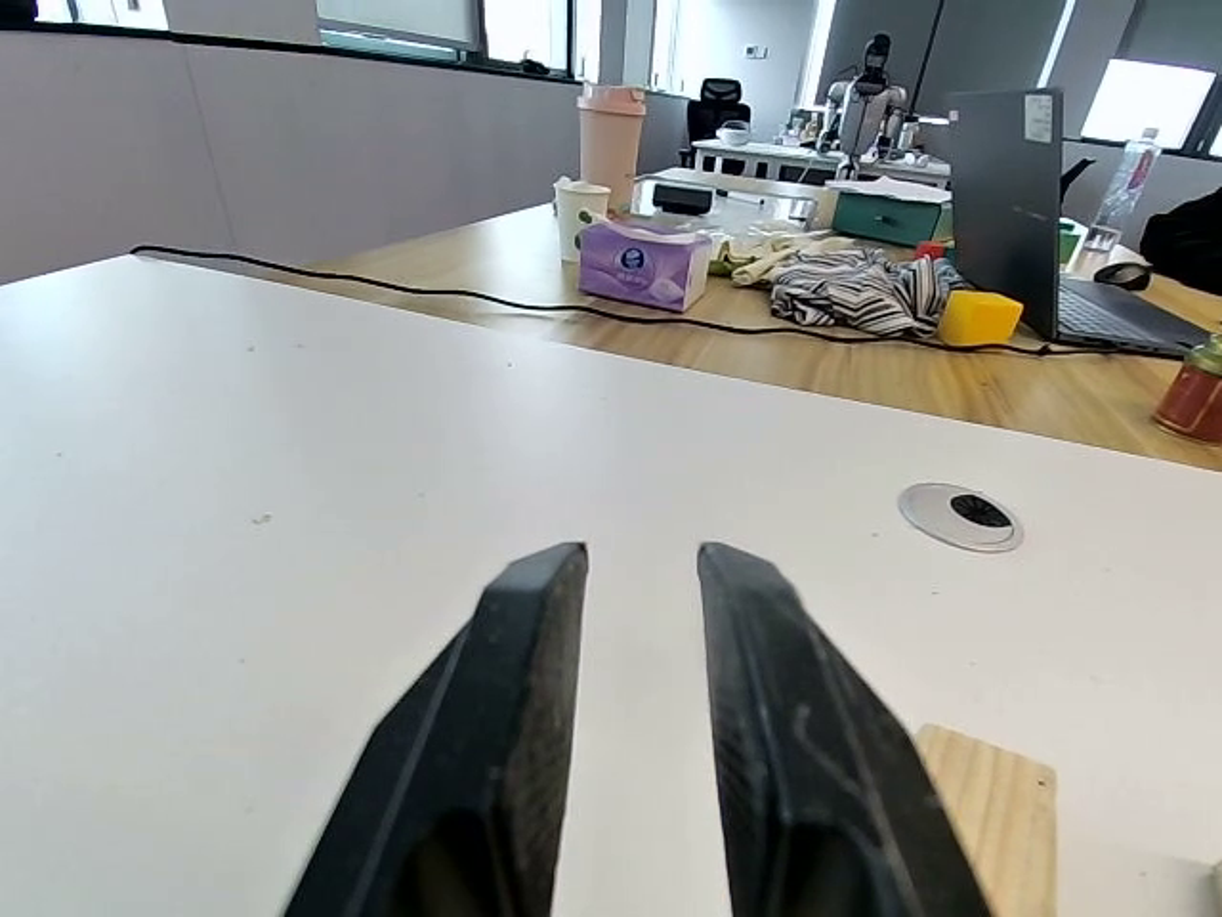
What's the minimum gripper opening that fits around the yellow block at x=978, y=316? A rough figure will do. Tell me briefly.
Measured across, the yellow block at x=978, y=316 comes to 5 cm.
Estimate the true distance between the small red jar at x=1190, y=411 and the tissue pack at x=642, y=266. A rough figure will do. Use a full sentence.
The distance separating the small red jar at x=1190, y=411 and the tissue pack at x=642, y=266 is roughly 47 cm.
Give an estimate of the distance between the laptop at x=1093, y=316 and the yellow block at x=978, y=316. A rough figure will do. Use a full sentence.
The segment joining the laptop at x=1093, y=316 and the yellow block at x=978, y=316 has a length of 23 cm.
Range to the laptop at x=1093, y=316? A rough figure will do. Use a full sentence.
The z-distance from the camera to the laptop at x=1093, y=316 is 65 cm.
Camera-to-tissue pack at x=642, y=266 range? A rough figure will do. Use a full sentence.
The camera is separated from the tissue pack at x=642, y=266 by 59 cm.
